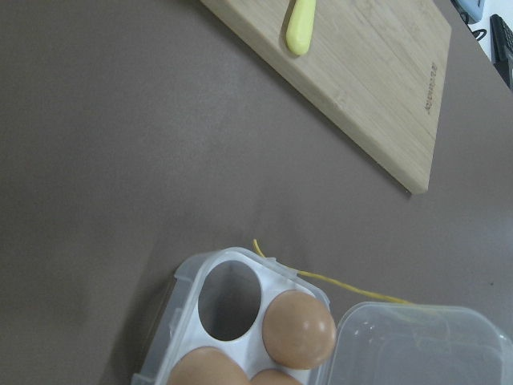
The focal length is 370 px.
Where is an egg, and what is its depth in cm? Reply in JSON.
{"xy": [298, 328], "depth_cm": 20.3}
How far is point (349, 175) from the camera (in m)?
0.331
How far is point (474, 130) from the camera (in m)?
0.511
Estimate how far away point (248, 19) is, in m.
0.260
